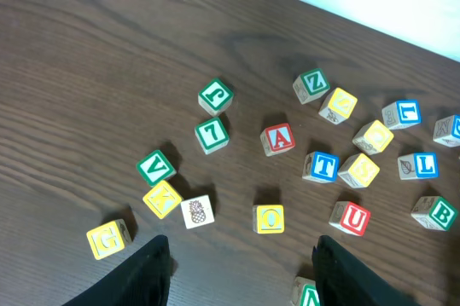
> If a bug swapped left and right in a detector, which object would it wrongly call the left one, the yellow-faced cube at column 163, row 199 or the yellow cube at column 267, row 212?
the yellow cube
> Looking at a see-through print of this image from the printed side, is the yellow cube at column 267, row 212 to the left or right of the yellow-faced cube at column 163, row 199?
right
